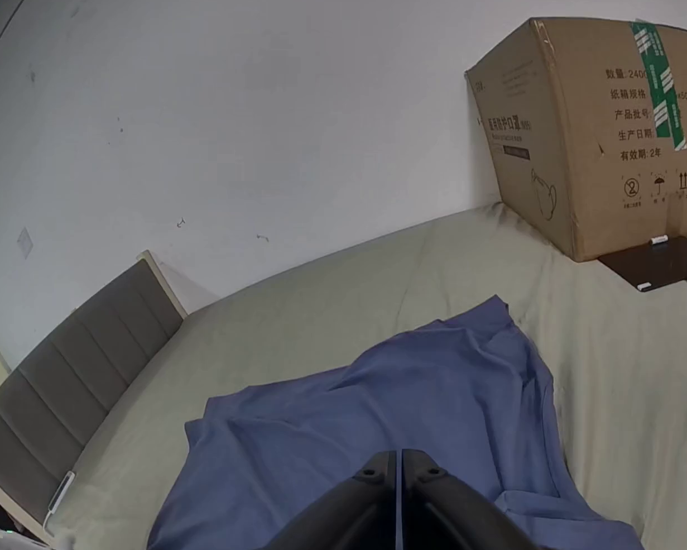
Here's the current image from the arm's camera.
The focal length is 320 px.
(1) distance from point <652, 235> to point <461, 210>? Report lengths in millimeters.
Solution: It's about 714 mm.
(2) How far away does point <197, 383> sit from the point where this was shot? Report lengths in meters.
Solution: Looks like 0.752 m.
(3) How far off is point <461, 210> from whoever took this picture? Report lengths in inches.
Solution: Approximately 44.4 in.
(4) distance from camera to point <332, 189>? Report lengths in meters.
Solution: It's about 1.174 m away.
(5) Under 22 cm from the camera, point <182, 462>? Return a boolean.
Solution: False
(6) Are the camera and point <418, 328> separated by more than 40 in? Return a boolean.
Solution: False
